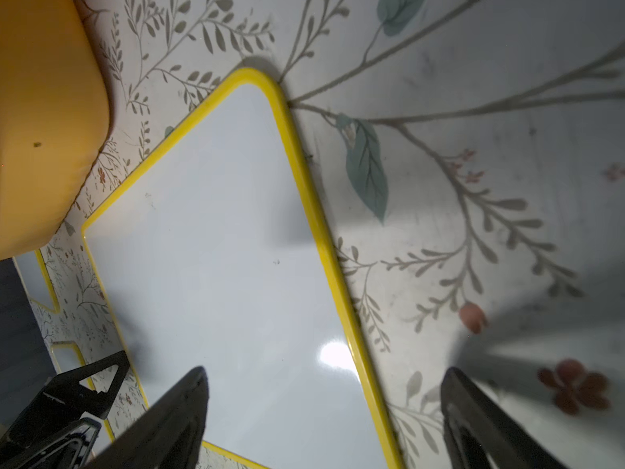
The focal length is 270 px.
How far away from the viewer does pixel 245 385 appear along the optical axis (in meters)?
0.185

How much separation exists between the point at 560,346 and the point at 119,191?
0.918 ft

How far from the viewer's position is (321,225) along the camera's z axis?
0.379ft

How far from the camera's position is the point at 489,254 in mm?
81

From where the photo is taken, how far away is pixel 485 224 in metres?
0.080

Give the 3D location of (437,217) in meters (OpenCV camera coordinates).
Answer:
(0.042, -0.005, 0.088)

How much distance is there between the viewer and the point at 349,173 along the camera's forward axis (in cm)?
10.3

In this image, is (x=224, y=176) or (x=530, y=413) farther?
(x=224, y=176)

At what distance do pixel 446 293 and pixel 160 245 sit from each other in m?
0.198

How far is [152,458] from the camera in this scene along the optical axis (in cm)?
7.4

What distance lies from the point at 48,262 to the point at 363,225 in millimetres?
531

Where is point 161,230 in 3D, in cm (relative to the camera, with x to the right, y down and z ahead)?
(-10.8, -0.3, 20.1)

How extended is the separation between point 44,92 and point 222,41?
11.9 centimetres

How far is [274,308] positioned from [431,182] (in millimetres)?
101

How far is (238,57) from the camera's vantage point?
0.122m

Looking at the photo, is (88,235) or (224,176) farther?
(88,235)

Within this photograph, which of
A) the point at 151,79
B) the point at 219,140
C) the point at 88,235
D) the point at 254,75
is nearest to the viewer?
the point at 254,75

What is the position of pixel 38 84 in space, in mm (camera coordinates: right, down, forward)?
(-155, -80, 160)

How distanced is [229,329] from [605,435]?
0.174 m

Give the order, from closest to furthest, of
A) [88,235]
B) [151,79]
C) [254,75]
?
[254,75] < [151,79] < [88,235]

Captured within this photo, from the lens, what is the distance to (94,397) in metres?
0.293

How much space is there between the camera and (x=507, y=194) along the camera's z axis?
0.075 m

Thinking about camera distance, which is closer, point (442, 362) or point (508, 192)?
point (508, 192)
